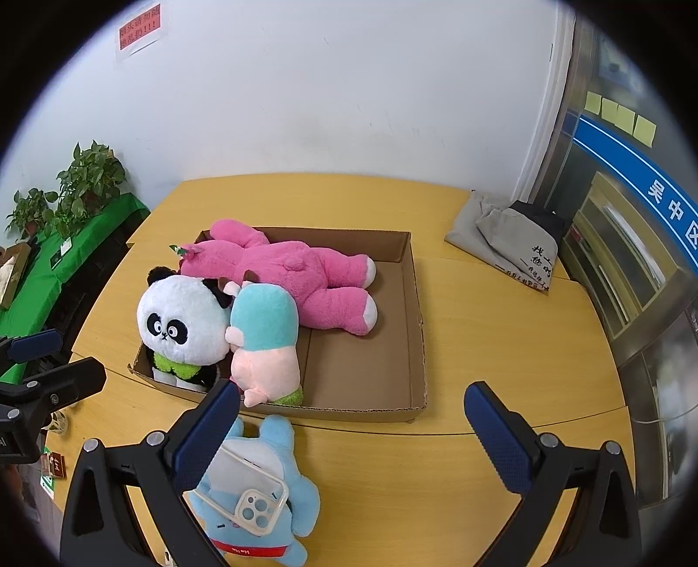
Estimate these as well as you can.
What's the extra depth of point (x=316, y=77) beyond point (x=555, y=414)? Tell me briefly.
My estimate is 0.223m.
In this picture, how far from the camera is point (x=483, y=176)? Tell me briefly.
That's 0.790m.
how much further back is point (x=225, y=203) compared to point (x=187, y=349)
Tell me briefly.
Around 0.428m, I think.
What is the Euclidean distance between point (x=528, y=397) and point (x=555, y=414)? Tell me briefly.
My estimate is 0.078m.
